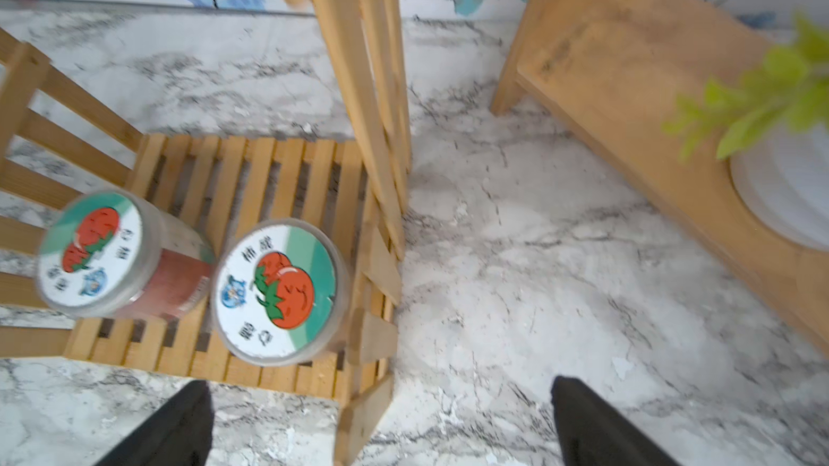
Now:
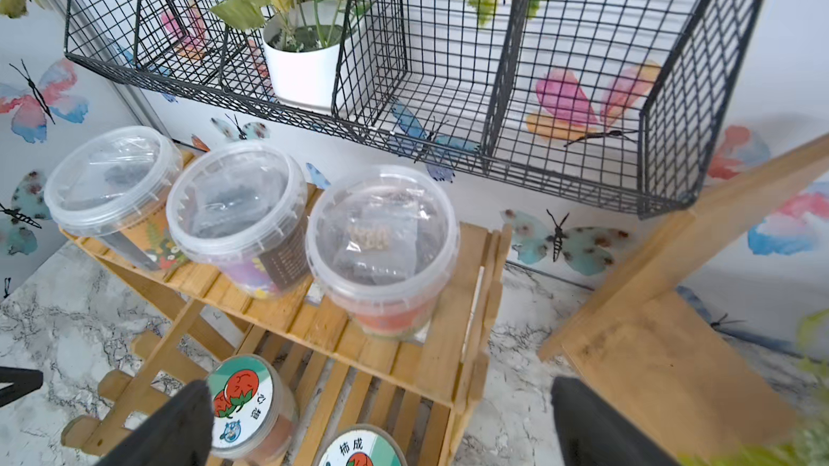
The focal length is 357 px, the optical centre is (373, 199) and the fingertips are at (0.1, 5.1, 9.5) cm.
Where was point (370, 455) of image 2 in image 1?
[284, 250]
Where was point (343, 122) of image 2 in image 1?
out of view
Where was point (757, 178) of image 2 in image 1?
out of view
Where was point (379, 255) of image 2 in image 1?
out of view
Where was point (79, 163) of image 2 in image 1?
out of view
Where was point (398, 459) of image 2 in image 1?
[321, 243]
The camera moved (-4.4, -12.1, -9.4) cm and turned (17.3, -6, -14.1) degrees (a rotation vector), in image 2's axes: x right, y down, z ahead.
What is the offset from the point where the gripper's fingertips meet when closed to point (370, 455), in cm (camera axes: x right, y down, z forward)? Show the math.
Same point in image 1: (284, 250)
Lens distortion: small, but non-square pixels can throw off triangulation
Estimated depth ≈ 30.7 cm
Right of the camera ≈ -0.2 cm
Down from the camera ≈ 20.5 cm
Offset = (right, down, depth) - fingertips = (-0.2, 20.5, 30.7) - (0.1, 5.1, 9.5) = (-0.3, 15.4, 21.2) cm
Would the fingertips close on that exact spot? no
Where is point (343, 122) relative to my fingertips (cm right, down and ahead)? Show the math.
Same point in image 1: out of view, so can't triangulate
Estimated depth ≈ 26.1 cm
Right of the camera ≈ -2.2 cm
Down from the camera ≈ -5.3 cm
Offset = (right, down, depth) - fingertips = (-2.2, -5.3, 26.1) - (0.1, 5.1, 9.5) = (-2.3, -10.4, 16.6) cm
Would the fingertips close on that exact spot? no
